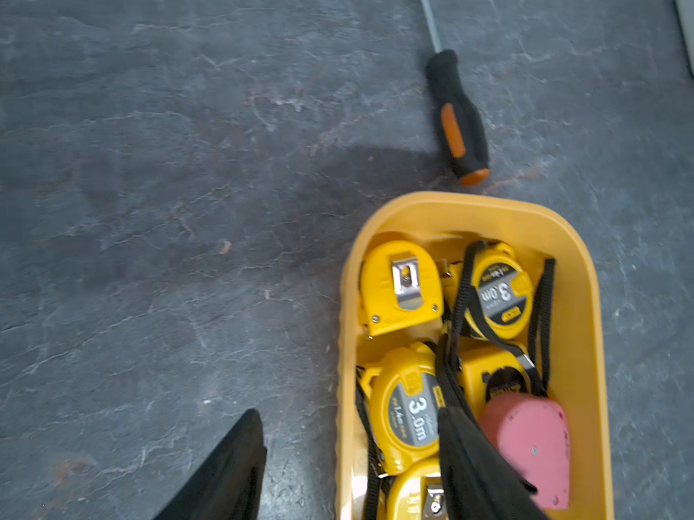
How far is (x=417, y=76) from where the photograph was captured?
0.812 ft

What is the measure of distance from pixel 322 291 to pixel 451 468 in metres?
0.14

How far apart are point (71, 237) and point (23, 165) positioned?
4.7 centimetres

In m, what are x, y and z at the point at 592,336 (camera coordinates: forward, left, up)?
(0.189, -0.151, -0.044)

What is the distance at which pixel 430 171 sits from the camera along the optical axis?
0.796 ft

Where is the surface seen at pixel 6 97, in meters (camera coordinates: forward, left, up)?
(0.176, 0.197, 0.088)

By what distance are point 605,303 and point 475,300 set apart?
0.17m

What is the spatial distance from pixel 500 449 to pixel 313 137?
0.23m

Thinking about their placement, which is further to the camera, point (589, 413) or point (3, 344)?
point (589, 413)

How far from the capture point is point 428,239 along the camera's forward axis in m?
0.23

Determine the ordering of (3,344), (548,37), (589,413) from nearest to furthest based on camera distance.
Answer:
(3,344) → (589,413) → (548,37)

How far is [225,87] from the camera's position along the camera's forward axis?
8.20 inches

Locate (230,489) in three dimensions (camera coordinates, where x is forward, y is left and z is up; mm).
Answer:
(76, 29, -53)

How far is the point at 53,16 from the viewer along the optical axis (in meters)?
0.19

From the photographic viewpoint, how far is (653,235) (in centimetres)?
30.0

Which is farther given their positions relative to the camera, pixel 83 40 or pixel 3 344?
pixel 83 40

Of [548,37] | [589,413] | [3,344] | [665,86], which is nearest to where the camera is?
[3,344]

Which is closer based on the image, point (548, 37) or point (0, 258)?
point (0, 258)

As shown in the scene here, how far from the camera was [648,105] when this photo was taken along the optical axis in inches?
12.42

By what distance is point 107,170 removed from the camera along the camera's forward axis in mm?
186

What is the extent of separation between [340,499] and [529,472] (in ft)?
0.39

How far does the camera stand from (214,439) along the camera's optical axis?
0.19 meters

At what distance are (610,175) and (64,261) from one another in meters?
0.44
